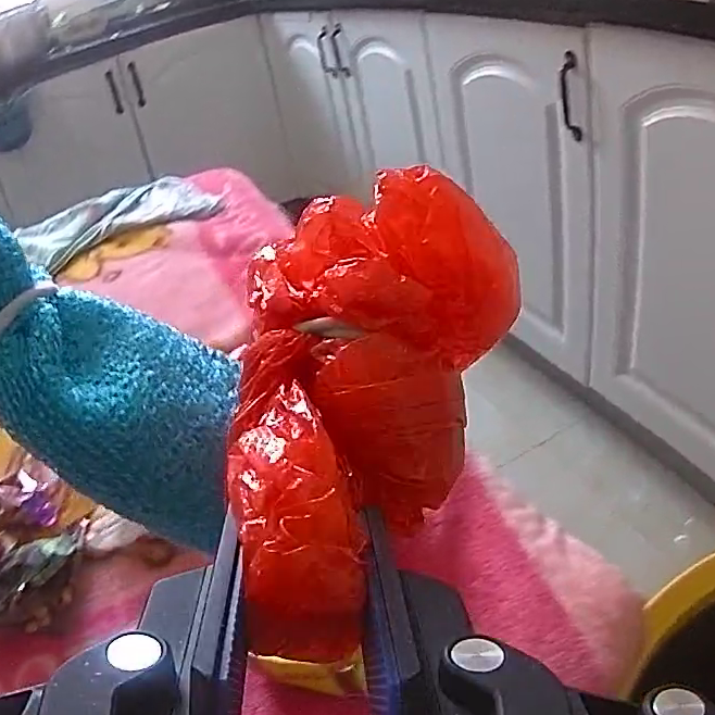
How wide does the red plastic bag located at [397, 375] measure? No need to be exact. 5 centimeters
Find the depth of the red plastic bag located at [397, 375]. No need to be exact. 13 centimeters
